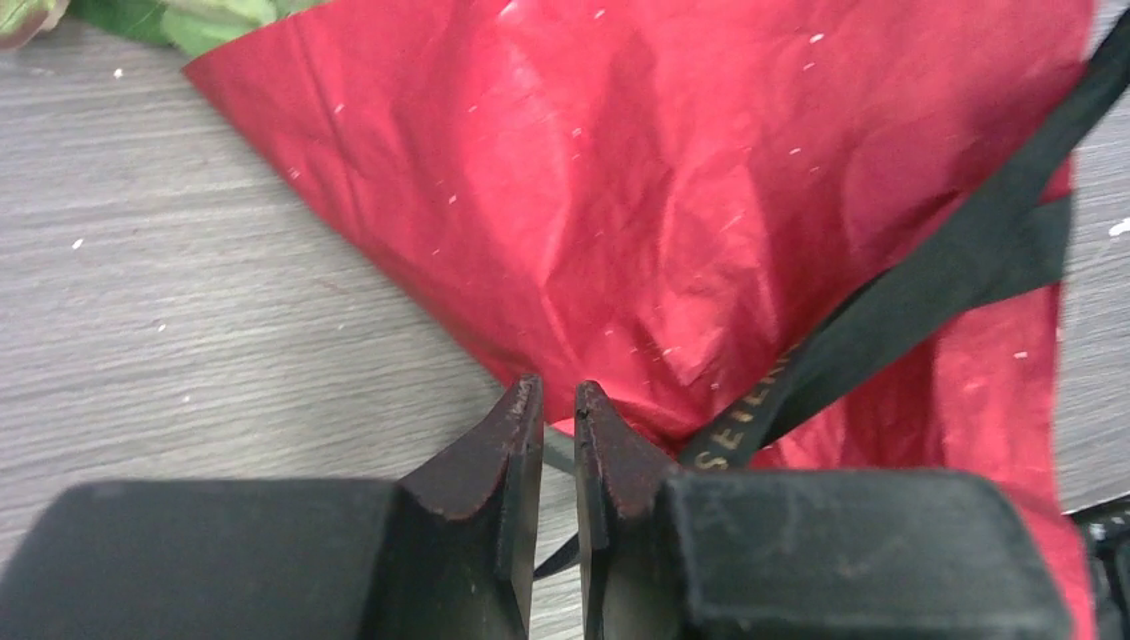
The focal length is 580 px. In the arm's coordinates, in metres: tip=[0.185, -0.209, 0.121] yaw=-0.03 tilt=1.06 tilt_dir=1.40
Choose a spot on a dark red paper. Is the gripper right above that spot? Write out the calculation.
Dark red paper: at (625, 176)
Spot straight below the gripper: (497, 404)
Gap right in the image ≈ 0.031 m
Gap up in the image ≈ 0.075 m
Image right, in the arm's axes = (cos(yaw), sin(yaw)) = (cos(-0.03), sin(-0.03)) = (1.000, -0.030)
Image up, in the arm's axes = (-sin(yaw), cos(yaw)) = (0.030, 1.000)
Move = gap right * image right + gap up * image up = 0.031 * (1.000, -0.030) + 0.075 * (0.030, 1.000) = (0.033, 0.074) m
New position = tip + move = (0.185, -0.209) + (0.033, 0.074) = (0.218, -0.135) m
Distance to move = sqrt(0.033^2 + 0.074^2) = 0.081 m
Lined up (within 0.02 m)? 0.081 >= 0.02, so no
